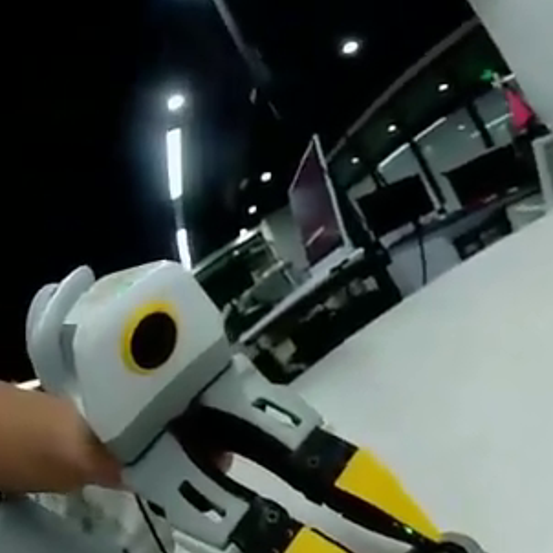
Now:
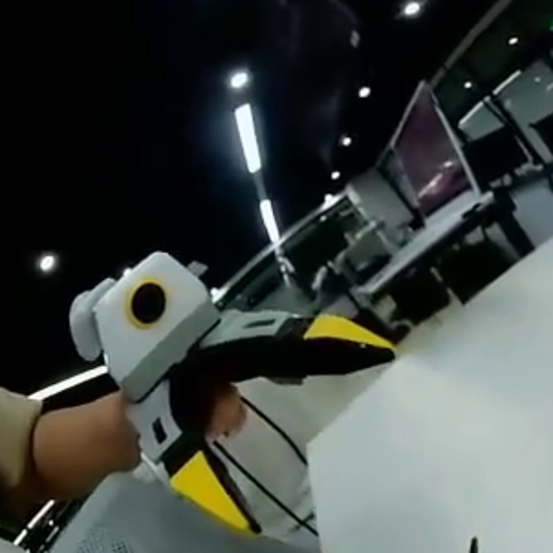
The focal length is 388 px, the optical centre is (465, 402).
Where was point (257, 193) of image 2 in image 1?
[175, 221]
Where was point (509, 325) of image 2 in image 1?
[349, 376]
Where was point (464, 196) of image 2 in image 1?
[337, 251]
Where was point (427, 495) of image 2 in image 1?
hidden
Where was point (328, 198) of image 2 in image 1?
[243, 233]
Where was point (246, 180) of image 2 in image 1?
[167, 206]
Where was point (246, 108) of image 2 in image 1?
[177, 133]
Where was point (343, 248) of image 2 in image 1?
[249, 286]
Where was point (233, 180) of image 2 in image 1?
[155, 204]
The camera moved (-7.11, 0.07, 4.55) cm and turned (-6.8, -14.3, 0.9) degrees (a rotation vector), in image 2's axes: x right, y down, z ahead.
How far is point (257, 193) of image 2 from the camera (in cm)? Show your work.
Match in image 1: (175, 221)
Lens distortion: too large to triangulate
Depth: about 328.4 cm
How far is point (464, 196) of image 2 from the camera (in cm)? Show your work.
Match in image 1: (337, 251)
Lens distortion: too large to triangulate
Depth: about 59.5 cm
